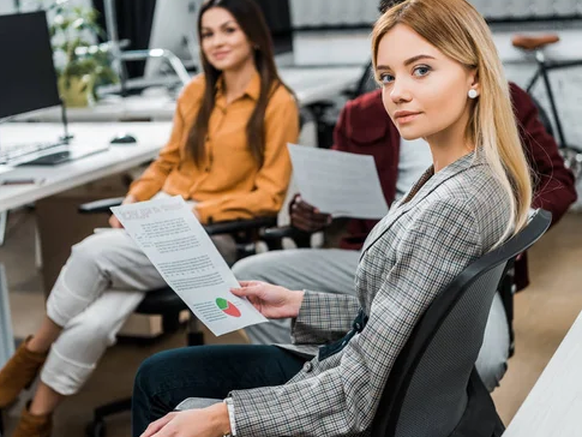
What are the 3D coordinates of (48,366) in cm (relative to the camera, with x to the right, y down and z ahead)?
(-62, 38, 235)

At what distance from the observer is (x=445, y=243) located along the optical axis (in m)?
1.19

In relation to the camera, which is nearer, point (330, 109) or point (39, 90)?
point (39, 90)

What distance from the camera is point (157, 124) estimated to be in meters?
3.65

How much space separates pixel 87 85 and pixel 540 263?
2116 mm

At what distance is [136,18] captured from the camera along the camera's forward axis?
5487mm

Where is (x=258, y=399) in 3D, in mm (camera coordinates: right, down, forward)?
(-43, 240, 1219)

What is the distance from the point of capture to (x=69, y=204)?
318cm

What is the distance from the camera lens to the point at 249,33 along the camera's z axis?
2.78 m

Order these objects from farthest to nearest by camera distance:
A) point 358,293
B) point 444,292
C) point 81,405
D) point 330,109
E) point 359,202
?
point 330,109, point 81,405, point 359,202, point 358,293, point 444,292

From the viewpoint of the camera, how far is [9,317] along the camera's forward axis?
8.82 feet

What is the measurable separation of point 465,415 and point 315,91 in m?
3.03

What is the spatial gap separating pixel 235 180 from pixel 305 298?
1190mm

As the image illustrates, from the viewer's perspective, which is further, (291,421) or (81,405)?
(81,405)

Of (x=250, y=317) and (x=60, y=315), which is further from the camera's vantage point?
(x=60, y=315)

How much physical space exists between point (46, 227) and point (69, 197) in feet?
0.49

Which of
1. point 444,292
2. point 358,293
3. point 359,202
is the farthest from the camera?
point 359,202

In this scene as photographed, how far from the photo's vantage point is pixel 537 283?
3.82 m

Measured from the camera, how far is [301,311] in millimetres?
1585

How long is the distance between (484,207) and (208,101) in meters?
1.70

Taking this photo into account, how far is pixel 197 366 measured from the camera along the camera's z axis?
1579 millimetres

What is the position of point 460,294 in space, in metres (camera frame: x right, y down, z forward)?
(0.21, 0.09, 1.13)

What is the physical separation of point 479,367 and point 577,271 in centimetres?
217
